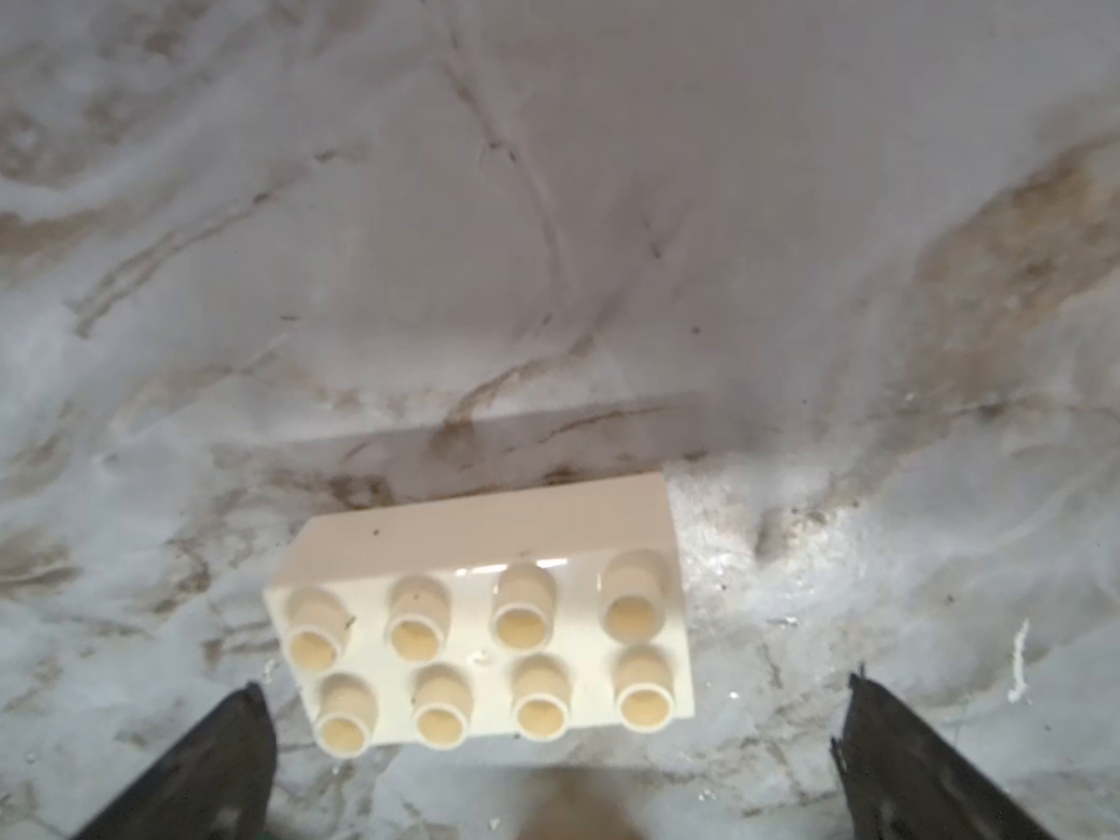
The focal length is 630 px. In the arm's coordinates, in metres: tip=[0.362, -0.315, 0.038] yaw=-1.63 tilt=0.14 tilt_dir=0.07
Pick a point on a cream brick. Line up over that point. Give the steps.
Cream brick: pixel (480, 624)
Going straight down, the gripper lands at: (557, 703)
Error right in the picture: about -0.012 m
Error up in the picture: about 0.012 m
Picture right, in the arm's axes = (cos(yaw), sin(yaw)) = (cos(-1.63), sin(-1.63)) = (-0.059, -0.998)
Picture up, in the arm's axes = (-sin(yaw), cos(yaw)) = (0.998, -0.059)
Move = error right * picture right + error up * picture up = -0.012 * (-0.059, -0.998) + 0.012 * (0.998, -0.059) = (0.013, 0.011) m
Target = tip + move = (0.362, -0.315) + (0.013, 0.011) = (0.375, -0.304) m
Length of the move = sqrt(0.013^2 + 0.011^2) = 0.017 m
Already lined up (within 0.02 m)? 0.017 < 0.02, so yes
